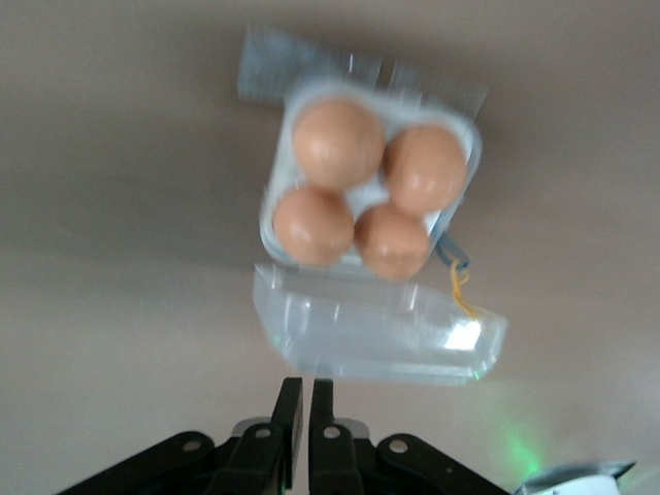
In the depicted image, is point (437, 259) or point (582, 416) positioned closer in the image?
point (437, 259)

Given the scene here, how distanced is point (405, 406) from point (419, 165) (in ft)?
1.044

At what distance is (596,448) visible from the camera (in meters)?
0.611

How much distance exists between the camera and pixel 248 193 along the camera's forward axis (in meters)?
0.245

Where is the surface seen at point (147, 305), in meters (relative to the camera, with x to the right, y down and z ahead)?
(-0.133, 0.039, 0.286)

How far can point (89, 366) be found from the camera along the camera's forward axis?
314mm

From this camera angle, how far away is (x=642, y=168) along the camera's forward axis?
0.285m

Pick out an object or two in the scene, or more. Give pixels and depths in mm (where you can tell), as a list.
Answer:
- orange-brown egg (392, 242): 227 mm
- orange string (458, 289)
- box (464, 130): 225 mm

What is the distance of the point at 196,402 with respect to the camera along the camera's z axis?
367mm

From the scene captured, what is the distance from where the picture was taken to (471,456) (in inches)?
21.58

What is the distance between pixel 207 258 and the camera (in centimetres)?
27.0

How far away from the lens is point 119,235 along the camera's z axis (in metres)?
0.248

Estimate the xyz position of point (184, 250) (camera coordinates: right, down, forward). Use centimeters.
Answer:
(-9.8, -0.1, 26.2)

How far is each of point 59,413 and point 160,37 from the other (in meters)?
0.326

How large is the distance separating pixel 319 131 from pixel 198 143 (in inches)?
3.01

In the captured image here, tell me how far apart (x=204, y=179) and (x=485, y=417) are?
433 mm

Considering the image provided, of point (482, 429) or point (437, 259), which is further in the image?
point (482, 429)

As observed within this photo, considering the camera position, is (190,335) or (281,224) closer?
(281,224)
